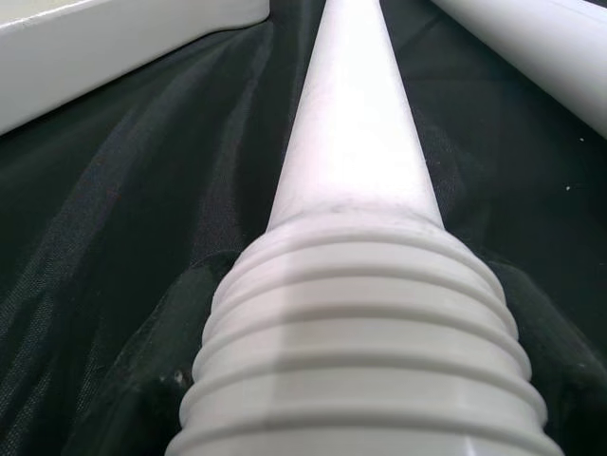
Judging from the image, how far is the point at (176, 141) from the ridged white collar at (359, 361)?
5.5in

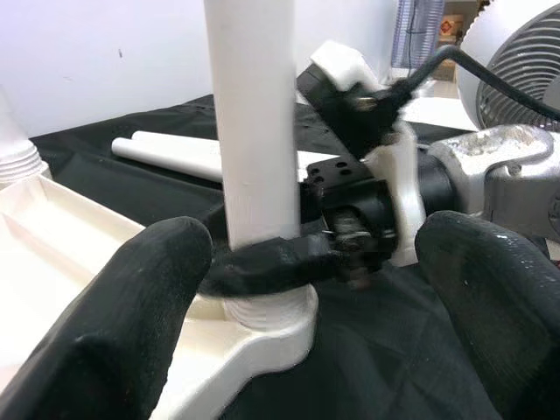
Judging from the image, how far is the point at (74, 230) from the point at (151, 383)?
11.2in

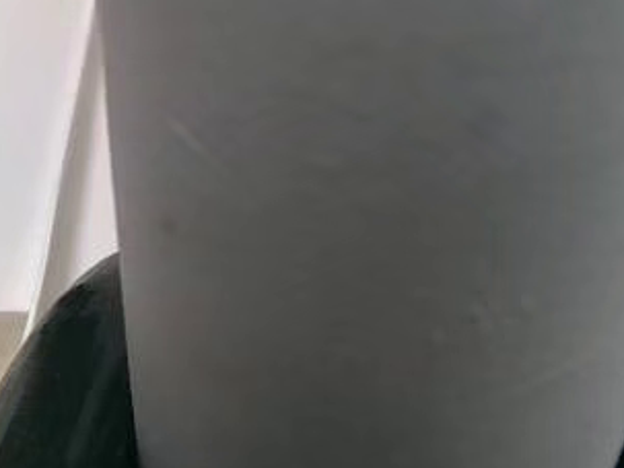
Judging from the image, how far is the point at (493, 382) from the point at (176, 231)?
0.9in

